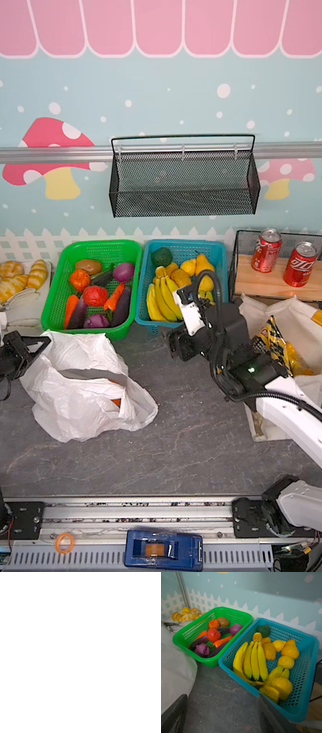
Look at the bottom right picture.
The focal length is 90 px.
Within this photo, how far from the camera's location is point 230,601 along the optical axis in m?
0.522

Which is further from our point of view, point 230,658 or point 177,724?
point 230,658

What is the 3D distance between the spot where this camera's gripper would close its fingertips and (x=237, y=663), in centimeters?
25.9

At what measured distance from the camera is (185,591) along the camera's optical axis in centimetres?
60.5

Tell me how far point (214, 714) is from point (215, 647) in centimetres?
25.3

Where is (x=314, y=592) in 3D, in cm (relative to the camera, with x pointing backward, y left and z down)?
(-37.5, -25.1, -20.1)

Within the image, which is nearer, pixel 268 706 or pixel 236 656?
pixel 268 706

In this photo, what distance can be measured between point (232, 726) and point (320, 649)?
48.0 centimetres

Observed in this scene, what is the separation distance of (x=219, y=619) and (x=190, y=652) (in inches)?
11.87

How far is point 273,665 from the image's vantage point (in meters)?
0.452

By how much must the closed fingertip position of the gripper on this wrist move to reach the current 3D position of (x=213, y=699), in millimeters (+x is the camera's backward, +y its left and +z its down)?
(-232, 83, 117)

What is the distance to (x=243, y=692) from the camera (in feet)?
1.185

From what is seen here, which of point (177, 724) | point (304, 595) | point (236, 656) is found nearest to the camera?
point (177, 724)

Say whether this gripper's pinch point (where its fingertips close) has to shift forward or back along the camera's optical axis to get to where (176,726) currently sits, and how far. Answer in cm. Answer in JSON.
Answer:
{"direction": "back", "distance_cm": 2.4}

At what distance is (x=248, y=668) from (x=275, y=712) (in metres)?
0.304

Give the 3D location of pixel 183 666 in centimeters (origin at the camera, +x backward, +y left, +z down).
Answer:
(-27.5, 19.6, 4.5)

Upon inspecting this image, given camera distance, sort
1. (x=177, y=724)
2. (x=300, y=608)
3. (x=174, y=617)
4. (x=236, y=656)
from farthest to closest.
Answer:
(x=174, y=617), (x=300, y=608), (x=236, y=656), (x=177, y=724)

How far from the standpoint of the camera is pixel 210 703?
0.316 meters

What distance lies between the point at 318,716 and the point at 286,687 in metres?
0.142

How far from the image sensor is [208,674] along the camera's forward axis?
0.377 m

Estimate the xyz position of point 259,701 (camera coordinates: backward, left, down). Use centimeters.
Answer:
(-9.6, -1.6, 4.5)

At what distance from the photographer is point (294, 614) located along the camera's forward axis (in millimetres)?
440

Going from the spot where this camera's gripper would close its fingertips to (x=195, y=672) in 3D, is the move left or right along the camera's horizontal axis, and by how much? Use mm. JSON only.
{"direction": "left", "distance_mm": 152}

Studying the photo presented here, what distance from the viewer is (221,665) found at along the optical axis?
297 mm

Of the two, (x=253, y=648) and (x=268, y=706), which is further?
(x=253, y=648)

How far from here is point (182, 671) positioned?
0.263 m

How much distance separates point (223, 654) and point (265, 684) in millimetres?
183
